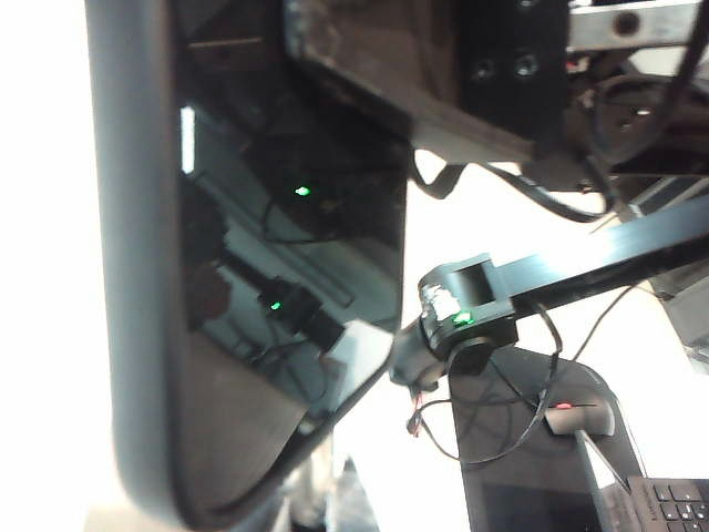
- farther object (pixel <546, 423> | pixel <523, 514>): pixel <546, 423>
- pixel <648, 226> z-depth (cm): 47
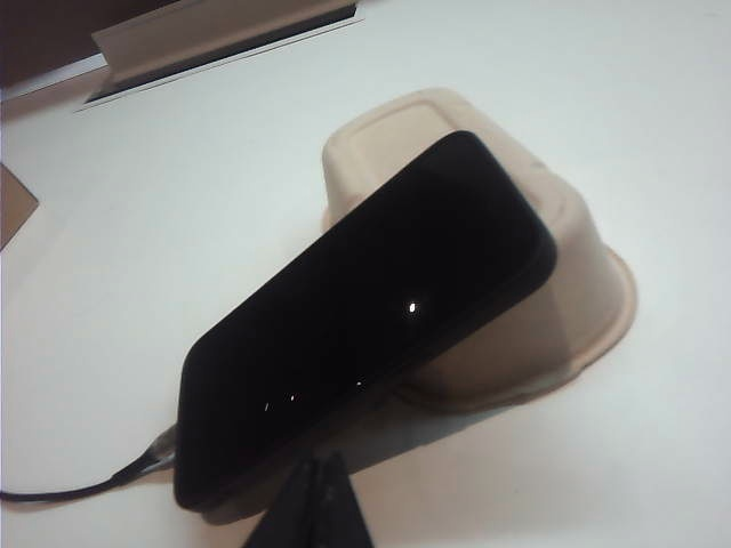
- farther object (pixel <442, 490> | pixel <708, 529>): pixel <442, 490>
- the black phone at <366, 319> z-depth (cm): 18
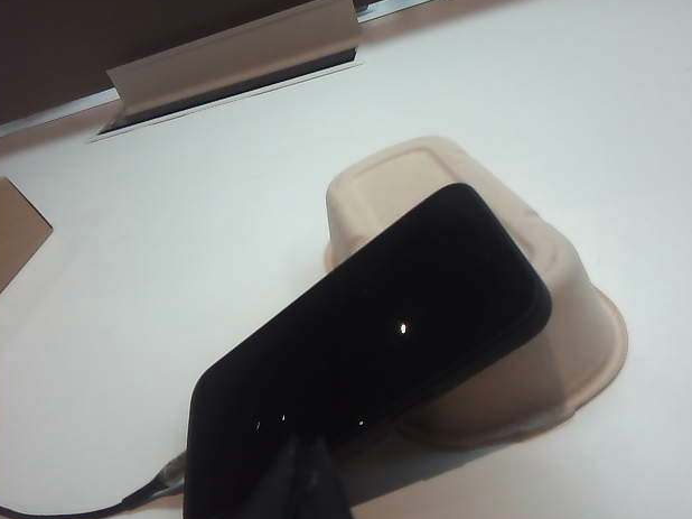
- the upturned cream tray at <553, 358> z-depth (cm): 20
